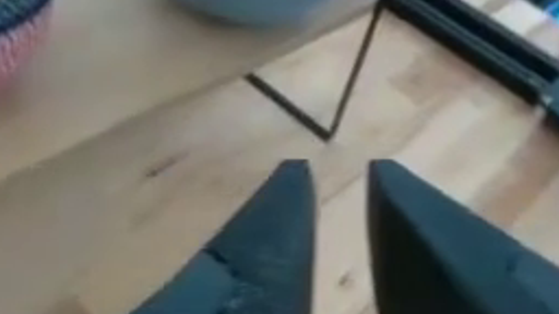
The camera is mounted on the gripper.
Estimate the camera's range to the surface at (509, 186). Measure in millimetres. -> 638 mm
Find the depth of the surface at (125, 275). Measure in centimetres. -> 47.8 cm
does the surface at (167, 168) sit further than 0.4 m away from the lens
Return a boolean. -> true
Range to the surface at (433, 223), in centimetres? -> 8.4 cm
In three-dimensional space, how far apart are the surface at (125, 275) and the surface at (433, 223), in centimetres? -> 41.8 cm
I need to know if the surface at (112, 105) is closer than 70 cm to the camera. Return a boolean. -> true
